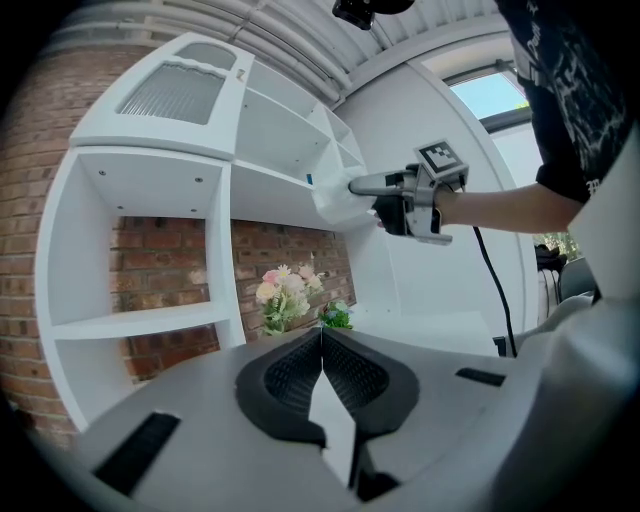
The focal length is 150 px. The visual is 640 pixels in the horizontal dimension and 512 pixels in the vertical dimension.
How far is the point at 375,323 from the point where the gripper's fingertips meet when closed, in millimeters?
653

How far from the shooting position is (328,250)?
87.4cm

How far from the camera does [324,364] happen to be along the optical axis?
97 millimetres

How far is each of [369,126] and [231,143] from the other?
96.8cm

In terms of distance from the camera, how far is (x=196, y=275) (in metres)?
0.39

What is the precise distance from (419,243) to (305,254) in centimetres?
54.3

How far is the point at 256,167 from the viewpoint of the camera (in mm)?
263

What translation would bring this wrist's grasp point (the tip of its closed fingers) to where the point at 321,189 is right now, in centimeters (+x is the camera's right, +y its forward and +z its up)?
(-0.6, 14.1, 16.9)

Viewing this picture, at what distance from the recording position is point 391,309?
705mm

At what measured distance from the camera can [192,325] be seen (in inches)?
5.66

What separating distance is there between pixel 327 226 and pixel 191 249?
0.56m

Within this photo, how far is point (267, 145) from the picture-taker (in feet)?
1.68

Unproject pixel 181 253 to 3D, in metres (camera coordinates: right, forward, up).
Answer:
(-0.419, 0.362, 0.007)

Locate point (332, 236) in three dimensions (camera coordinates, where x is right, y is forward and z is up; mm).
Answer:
(74, 930, 121)

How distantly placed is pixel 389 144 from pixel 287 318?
37.73 inches

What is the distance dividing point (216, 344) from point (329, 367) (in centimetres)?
47.9

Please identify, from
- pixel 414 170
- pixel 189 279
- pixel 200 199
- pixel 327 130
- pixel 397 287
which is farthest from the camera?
pixel 397 287

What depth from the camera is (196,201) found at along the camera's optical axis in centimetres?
27.3

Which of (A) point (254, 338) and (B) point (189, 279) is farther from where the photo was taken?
(A) point (254, 338)

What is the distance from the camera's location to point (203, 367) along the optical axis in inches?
2.06

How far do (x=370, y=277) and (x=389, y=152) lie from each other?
27.36 inches

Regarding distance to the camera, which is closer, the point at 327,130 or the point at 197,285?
the point at 197,285

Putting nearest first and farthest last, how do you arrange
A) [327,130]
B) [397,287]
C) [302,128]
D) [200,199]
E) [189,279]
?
[200,199], [189,279], [302,128], [327,130], [397,287]

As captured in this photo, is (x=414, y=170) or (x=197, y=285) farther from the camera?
(x=197, y=285)

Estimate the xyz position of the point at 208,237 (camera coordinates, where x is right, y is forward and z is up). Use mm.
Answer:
(-257, 300, 42)

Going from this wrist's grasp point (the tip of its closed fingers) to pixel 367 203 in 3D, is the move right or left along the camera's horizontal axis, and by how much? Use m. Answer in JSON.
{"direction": "right", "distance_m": 0.077}

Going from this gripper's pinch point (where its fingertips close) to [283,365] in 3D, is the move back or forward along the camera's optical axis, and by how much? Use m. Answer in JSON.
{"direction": "back", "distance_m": 0.043}
